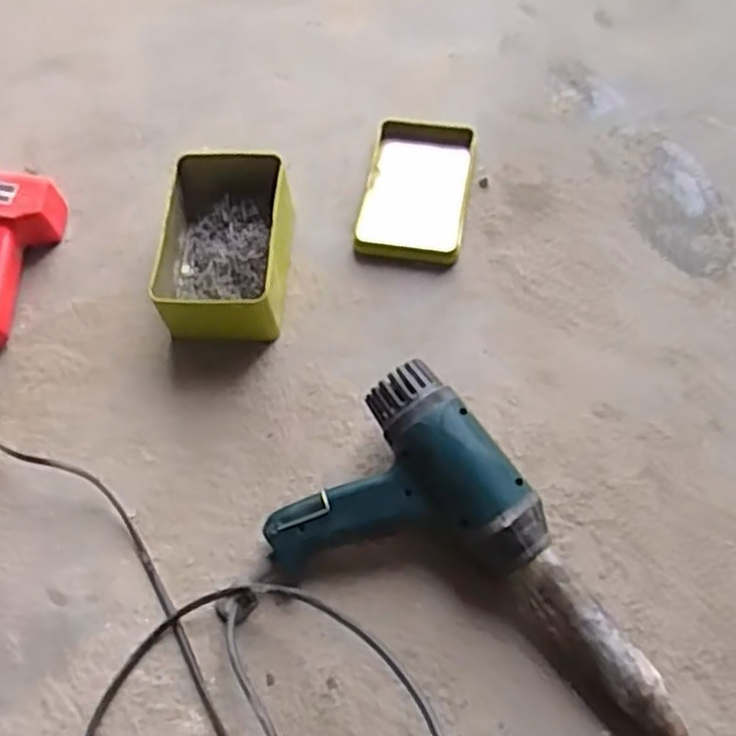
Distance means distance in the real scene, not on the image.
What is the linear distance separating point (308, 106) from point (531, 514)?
435 millimetres

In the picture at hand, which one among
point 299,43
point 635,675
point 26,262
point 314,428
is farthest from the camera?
point 299,43

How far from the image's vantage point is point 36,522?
1.810 feet

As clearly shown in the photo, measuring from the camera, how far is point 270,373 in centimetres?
59.5

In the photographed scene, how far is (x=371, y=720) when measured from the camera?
0.48 m

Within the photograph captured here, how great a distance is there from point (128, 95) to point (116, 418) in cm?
32.6

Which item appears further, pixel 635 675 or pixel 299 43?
pixel 299 43

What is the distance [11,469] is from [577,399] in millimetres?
425

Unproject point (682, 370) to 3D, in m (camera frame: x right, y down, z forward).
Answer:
(0.239, 0.002, 0.578)

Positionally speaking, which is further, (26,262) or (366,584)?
(26,262)

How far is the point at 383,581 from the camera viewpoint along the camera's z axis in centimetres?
51.5

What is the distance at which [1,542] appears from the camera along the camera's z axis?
547 millimetres

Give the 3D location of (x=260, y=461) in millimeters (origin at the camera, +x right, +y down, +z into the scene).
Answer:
(-80, 69, 565)

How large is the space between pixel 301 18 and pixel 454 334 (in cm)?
38.4

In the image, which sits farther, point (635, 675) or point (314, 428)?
point (314, 428)

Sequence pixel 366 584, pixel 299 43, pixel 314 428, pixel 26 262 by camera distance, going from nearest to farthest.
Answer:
1. pixel 366 584
2. pixel 314 428
3. pixel 26 262
4. pixel 299 43

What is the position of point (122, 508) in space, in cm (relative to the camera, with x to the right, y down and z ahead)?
(-17.9, 10.2, 55.5)

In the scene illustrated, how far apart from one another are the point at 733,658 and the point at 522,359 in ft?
0.80

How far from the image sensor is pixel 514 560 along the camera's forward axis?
0.48 meters

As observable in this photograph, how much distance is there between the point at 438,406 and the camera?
1.649ft

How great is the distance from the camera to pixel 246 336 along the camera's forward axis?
60.1cm

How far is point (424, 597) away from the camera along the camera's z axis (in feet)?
1.67

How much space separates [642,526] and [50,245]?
0.53 meters
